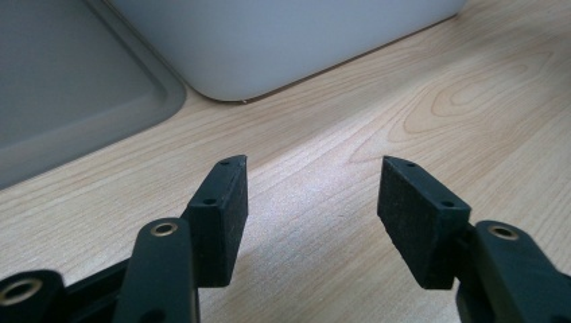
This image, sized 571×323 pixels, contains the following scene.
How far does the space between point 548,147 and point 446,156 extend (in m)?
0.072

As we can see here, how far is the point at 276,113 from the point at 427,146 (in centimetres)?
8.9

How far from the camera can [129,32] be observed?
0.679 ft

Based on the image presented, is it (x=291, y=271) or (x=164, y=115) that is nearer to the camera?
(x=291, y=271)

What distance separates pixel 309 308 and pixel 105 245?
0.081 metres

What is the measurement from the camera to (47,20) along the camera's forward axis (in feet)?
0.676

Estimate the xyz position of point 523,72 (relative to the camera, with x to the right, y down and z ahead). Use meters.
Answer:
(0.191, -0.073, 0.234)

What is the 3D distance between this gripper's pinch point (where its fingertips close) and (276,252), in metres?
0.032

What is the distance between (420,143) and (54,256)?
18.0 centimetres

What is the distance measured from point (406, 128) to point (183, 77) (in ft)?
0.443

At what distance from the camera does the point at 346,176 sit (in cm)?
14.7

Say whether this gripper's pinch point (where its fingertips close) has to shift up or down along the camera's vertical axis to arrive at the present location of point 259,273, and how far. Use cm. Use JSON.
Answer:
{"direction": "down", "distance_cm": 3.6}

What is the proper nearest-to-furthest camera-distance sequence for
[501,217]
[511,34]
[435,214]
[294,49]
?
1. [435,214]
2. [501,217]
3. [294,49]
4. [511,34]

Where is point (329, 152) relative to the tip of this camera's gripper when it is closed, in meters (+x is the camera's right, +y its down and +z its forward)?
(0.014, -0.012, 0.042)

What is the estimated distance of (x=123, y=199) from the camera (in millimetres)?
126

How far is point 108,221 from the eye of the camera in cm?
11.9

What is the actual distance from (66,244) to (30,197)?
1.21 inches

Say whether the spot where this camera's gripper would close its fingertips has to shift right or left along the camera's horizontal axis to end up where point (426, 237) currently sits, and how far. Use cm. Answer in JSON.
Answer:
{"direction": "right", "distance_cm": 2.5}

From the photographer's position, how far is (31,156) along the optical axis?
134 mm

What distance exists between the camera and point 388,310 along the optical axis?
10.8 cm

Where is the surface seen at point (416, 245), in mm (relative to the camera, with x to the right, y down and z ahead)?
(34, 22, 77)

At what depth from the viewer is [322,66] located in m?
0.194

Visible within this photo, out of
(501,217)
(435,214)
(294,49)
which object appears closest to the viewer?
(435,214)

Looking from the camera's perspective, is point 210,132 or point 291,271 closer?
point 291,271

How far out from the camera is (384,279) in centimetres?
11.5

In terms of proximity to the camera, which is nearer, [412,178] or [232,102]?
[412,178]

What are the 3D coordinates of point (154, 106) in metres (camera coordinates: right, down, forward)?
(-0.074, -0.031, 0.163)
